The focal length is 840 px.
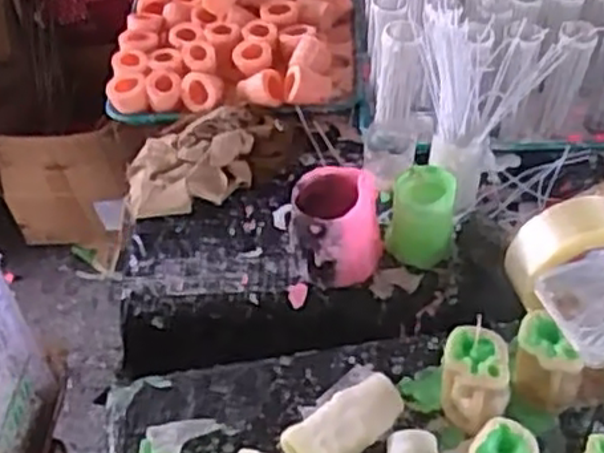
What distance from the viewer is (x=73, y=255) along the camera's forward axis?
1.792 metres

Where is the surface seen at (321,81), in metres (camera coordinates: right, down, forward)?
(0.026, -0.189, 1.102)

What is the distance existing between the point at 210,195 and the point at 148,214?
0.078 metres

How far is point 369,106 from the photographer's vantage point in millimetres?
1095

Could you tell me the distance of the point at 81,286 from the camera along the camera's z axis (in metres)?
1.766

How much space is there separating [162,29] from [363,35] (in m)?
0.282

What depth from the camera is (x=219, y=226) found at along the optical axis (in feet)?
3.225

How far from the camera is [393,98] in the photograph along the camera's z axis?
1.021 m

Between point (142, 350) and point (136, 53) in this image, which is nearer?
point (142, 350)

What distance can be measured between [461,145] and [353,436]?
1.146 feet

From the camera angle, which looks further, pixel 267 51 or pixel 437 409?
pixel 267 51

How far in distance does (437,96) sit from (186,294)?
1.148ft

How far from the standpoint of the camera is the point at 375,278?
91.6 cm

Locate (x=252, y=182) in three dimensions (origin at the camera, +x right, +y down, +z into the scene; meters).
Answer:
(-0.059, -0.053, 1.022)

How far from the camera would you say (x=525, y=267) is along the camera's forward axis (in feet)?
2.684

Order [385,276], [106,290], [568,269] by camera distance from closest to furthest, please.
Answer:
1. [568,269]
2. [385,276]
3. [106,290]

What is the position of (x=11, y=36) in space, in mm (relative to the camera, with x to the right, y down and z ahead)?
(-558, -365, 1650)

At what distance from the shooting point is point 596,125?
41.22 inches

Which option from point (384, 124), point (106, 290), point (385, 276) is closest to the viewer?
point (385, 276)

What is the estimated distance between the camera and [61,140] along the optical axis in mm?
1605

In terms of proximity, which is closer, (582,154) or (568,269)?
(568,269)

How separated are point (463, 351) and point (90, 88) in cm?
127.6

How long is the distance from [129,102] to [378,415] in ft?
1.777
